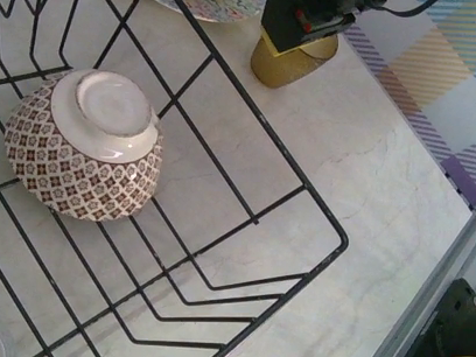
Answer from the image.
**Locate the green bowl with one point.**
I can't answer that: there isn't a green bowl in the photo.

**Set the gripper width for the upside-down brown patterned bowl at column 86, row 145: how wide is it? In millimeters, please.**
about 105 millimetres

